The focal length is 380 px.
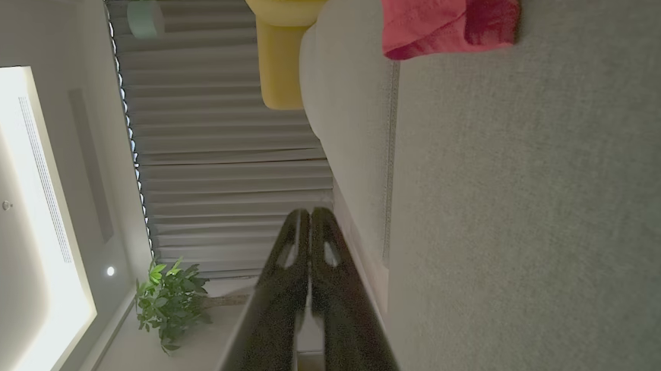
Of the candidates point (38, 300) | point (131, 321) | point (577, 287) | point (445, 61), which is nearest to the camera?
point (577, 287)

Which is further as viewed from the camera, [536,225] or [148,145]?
[148,145]

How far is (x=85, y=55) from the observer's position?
10.753 feet

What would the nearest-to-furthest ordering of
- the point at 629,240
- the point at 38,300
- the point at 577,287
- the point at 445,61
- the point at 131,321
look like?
1. the point at 629,240
2. the point at 577,287
3. the point at 445,61
4. the point at 38,300
5. the point at 131,321

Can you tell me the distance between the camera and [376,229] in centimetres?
65.7

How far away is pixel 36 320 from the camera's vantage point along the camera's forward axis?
271.7 centimetres

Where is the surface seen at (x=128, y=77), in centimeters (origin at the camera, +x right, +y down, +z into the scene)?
(-191.6, -103.1, 342.2)

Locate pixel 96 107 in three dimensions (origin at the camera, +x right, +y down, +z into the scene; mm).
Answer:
(-2248, -756, 3452)

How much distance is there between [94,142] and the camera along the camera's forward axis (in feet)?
11.36

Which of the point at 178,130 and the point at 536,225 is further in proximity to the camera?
the point at 178,130

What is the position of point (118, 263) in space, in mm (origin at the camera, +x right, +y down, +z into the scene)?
(-2312, 853, 3908)

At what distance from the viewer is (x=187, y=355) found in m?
3.19

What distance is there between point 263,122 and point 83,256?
2088mm

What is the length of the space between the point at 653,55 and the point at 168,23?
12.534 ft

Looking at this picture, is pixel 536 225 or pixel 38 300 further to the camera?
pixel 38 300

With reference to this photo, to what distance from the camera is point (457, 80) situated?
240 millimetres

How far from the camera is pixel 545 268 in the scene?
167 millimetres

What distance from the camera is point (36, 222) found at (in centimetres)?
276.0

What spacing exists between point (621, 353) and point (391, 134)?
46.7cm

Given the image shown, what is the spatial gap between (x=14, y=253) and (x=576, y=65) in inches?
135.29

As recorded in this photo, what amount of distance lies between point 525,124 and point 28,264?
353.0 centimetres

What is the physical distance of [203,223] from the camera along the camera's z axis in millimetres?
4025

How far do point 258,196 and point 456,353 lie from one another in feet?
12.58
